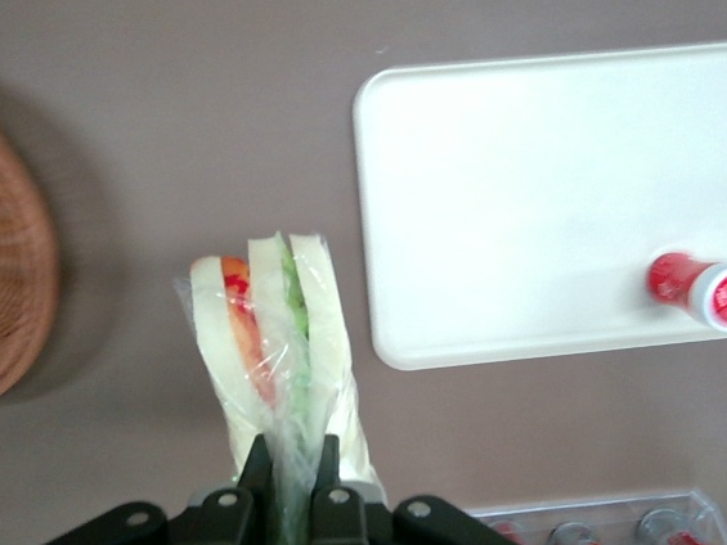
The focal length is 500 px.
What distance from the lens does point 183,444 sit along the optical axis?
19.21 inches

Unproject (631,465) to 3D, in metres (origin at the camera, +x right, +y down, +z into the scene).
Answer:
(0.280, 0.202, 0.511)

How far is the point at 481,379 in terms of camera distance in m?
0.48

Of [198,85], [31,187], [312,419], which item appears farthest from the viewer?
[198,85]

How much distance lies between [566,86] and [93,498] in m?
0.60

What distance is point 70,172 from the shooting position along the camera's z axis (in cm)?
43.1

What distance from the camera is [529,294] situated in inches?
18.45

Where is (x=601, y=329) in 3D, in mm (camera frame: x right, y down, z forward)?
(230, 56, 478)

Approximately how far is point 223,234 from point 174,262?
0.05 metres

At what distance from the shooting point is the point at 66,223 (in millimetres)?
439

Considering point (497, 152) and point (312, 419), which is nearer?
point (312, 419)

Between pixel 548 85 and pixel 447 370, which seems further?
pixel 447 370

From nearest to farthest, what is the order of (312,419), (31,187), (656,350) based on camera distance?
(312,419)
(31,187)
(656,350)

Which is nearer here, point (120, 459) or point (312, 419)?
point (312, 419)

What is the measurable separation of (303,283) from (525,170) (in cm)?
32.9

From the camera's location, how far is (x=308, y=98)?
0.43 m

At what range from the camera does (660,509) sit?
1.700 ft

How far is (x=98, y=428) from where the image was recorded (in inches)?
18.93

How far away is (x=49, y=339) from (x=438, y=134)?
15.79 inches

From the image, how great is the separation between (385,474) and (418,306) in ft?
0.59

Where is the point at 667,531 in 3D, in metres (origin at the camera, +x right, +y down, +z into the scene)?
(0.312, 0.266, 0.499)

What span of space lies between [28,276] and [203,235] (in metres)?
0.14

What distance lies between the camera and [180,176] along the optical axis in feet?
1.43
